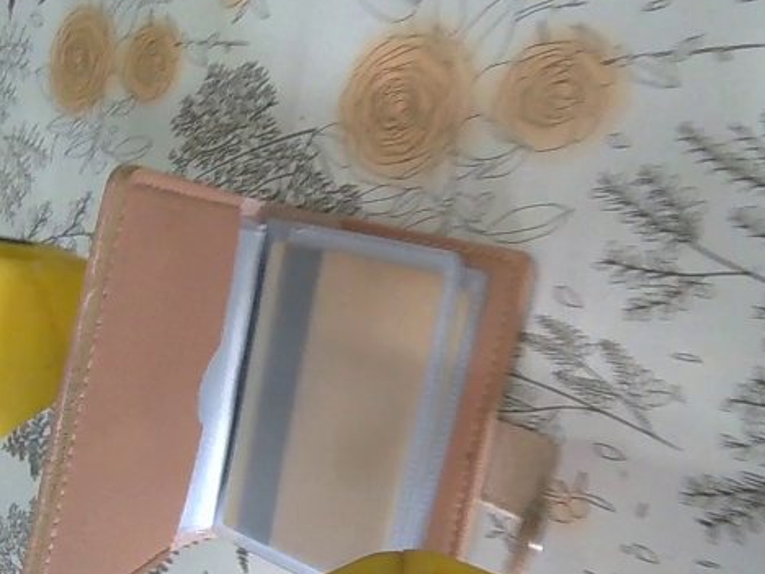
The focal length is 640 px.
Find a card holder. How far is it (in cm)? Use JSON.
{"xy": [280, 370], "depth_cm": 18.9}
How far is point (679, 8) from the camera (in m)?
0.137
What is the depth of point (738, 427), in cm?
13.3
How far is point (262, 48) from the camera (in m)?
0.197
